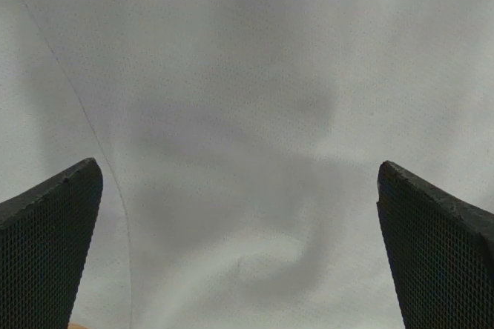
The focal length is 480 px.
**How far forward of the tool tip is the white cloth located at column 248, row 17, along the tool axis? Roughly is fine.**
4 cm

